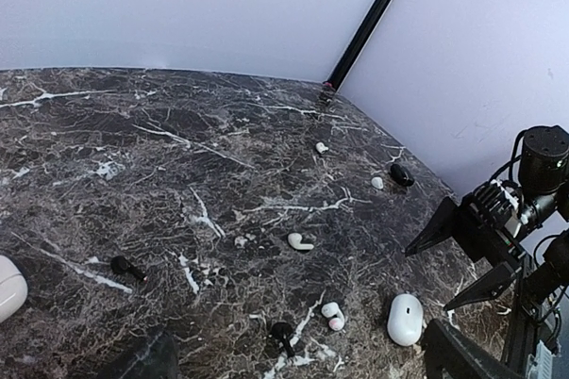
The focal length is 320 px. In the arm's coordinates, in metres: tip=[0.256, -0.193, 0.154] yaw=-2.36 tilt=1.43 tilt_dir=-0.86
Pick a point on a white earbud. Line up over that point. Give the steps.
White earbud: at (330, 310)
Spot straight below the gripper: below the image
Gap right in the image ~ 0.099 m
Gap up in the image ~ 0.119 m
Image right, in the arm's axes = (cos(yaw), sin(yaw)) = (cos(-2.36), sin(-2.36)) = (-0.710, -0.704)
Image up, in the arm's axes = (-sin(yaw), cos(yaw)) = (0.704, -0.710)
Move = gap right * image right + gap up * image up = 0.099 * (-0.710, -0.704) + 0.119 * (0.704, -0.710) = (0.013, -0.154) m
New position = tip + move = (0.256, -0.193) + (0.013, -0.154) = (0.269, -0.347) m
Distance to move = sqrt(0.013**2 + (-0.154)**2) = 0.155 m
Already lined up (within 0.02 m)? 0.155 >= 0.02, so no
